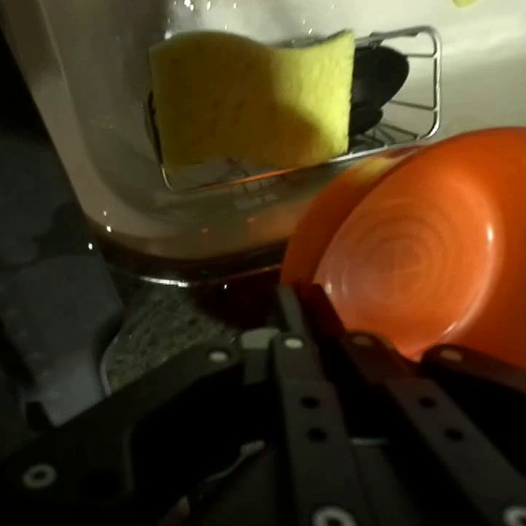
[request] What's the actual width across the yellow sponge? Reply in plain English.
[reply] That'd be about 6.7 cm.
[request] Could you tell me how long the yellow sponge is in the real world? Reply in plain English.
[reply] It measures roughly 11.5 cm.
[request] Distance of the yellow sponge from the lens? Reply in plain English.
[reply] Maybe 30.1 cm.
